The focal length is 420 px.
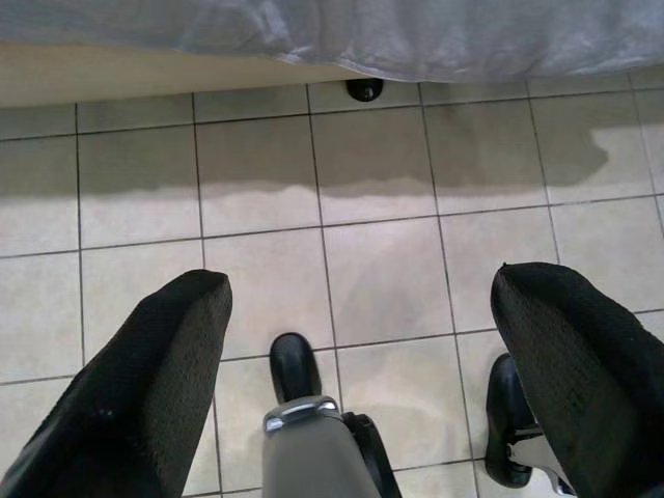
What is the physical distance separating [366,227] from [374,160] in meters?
0.112

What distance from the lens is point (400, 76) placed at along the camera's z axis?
16.51 inches

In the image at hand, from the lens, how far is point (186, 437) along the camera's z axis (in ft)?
0.240

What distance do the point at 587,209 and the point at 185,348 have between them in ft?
2.529

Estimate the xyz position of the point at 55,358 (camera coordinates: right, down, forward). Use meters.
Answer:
(-0.428, 0.165, 0.635)

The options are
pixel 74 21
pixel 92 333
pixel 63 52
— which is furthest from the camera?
pixel 92 333

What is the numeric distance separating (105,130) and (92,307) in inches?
11.14

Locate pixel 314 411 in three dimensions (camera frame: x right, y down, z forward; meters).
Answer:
(-0.015, 0.123, 0.320)

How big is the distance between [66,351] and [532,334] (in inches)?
28.66

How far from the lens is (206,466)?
630mm

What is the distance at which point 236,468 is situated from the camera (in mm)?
633

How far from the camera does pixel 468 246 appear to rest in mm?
679

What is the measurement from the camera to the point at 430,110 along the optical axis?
69.2 cm

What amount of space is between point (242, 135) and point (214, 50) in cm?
29.3

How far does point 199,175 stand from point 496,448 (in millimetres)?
615

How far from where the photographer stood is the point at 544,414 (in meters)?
0.080

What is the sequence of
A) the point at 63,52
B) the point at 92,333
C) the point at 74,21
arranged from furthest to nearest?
the point at 92,333
the point at 63,52
the point at 74,21

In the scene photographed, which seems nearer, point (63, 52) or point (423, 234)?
point (63, 52)

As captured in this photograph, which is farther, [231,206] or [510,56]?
[231,206]

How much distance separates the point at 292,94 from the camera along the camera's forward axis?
681 mm

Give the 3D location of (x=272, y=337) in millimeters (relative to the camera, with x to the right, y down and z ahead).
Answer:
(-97, 137, 655)

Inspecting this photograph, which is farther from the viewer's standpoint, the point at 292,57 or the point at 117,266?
the point at 117,266

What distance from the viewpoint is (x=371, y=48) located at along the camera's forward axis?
39.1 centimetres
